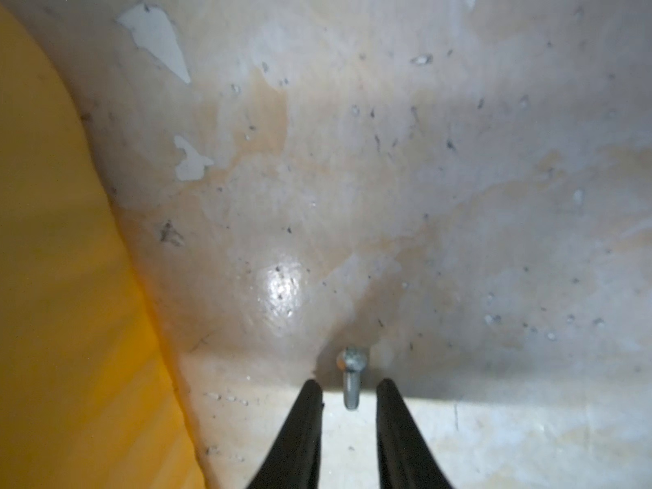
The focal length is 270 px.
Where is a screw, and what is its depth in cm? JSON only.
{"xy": [351, 359], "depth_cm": 9.1}
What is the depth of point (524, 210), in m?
0.08
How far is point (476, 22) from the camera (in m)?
0.06
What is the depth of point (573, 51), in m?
0.06
